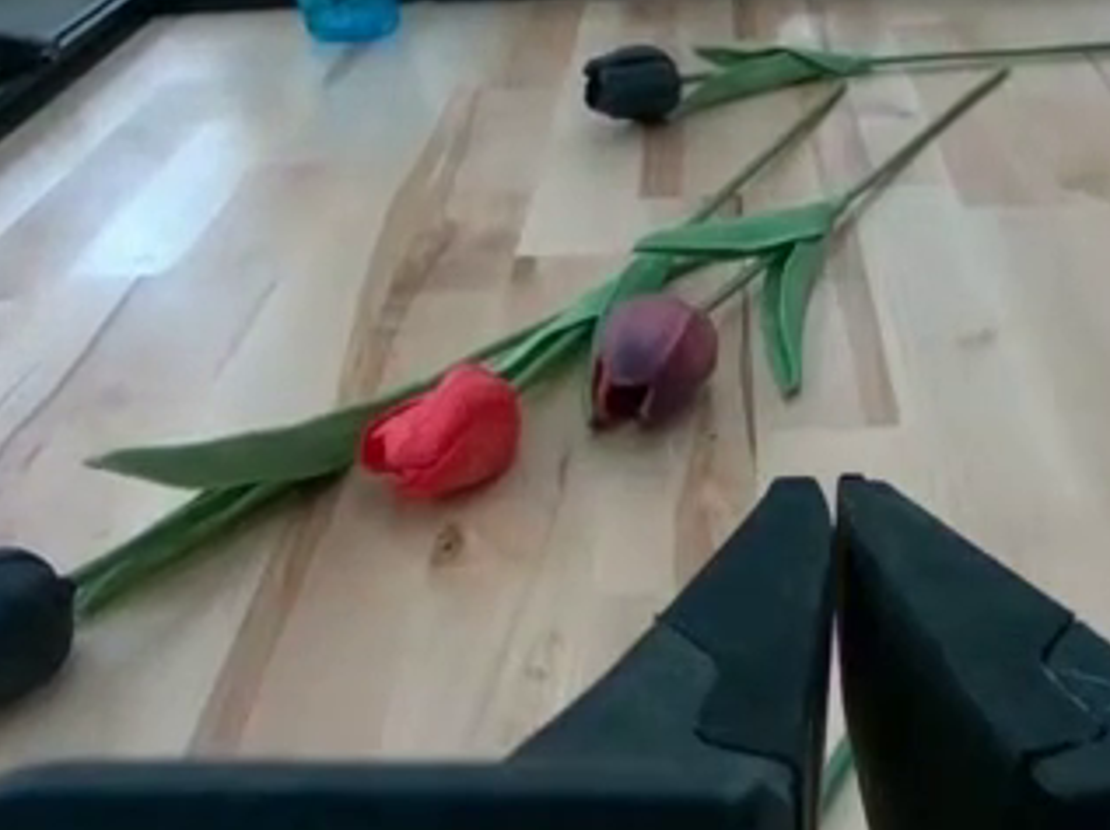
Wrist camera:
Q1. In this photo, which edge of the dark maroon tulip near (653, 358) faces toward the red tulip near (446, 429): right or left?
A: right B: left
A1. B

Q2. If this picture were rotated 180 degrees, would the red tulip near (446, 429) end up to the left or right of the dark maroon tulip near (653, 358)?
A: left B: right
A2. B

